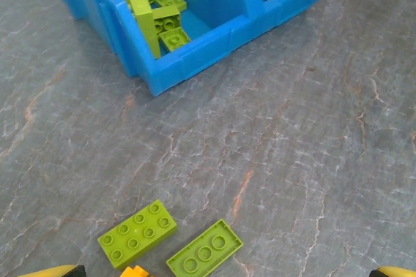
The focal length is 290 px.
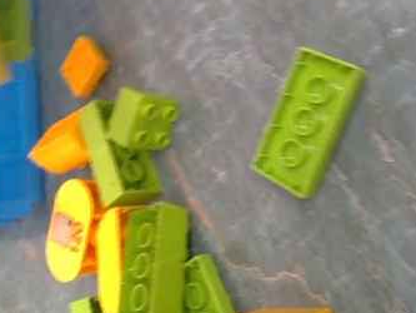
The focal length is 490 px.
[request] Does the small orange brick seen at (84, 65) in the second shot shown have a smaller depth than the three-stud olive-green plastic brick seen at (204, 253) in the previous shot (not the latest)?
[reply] no
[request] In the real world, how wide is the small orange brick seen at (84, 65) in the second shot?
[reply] 3.7cm
